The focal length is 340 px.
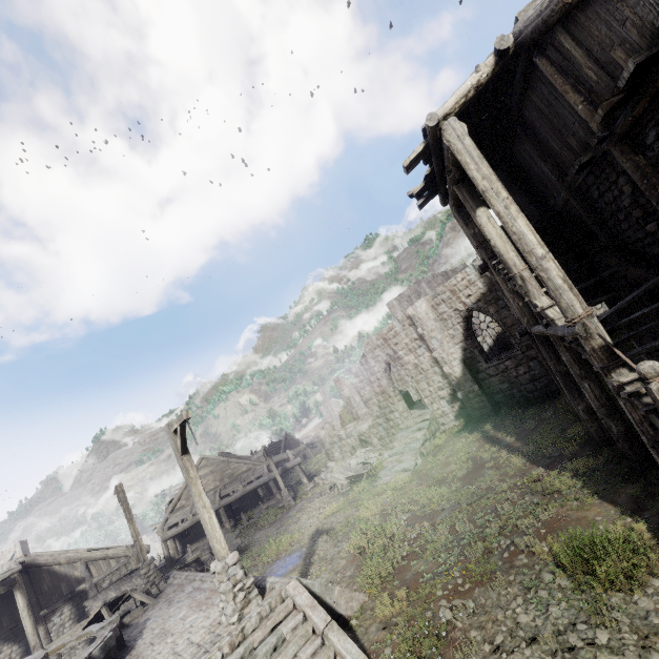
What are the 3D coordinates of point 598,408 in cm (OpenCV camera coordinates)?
(661, 194, 826)

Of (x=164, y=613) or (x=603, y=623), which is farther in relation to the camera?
(x=164, y=613)

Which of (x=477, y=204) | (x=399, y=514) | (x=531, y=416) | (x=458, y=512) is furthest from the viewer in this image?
(x=531, y=416)

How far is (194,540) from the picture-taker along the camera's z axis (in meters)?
26.9

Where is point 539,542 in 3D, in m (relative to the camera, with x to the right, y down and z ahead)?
(4.51, 4.58, 7.21)

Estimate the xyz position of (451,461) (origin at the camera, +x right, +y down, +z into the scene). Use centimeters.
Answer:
(597, 648, 1643)

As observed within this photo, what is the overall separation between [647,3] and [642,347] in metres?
5.11

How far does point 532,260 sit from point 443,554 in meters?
7.58

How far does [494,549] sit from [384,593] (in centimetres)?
300

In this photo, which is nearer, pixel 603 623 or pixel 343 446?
pixel 603 623

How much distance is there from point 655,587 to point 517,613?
2125mm

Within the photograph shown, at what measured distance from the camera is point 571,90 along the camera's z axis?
6496mm

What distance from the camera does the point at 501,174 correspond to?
442 inches

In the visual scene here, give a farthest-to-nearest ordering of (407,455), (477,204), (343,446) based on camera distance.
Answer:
1. (343,446)
2. (407,455)
3. (477,204)

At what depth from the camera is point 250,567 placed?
1614 cm

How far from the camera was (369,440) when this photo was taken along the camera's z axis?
971 inches

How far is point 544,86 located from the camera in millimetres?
7302

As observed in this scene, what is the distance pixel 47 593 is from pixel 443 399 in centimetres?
2495

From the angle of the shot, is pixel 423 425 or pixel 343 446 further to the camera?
pixel 343 446

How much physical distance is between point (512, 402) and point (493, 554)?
11079 mm

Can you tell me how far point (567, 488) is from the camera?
8686 millimetres

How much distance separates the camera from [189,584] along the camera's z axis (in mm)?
12505

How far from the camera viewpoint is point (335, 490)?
72.4 feet
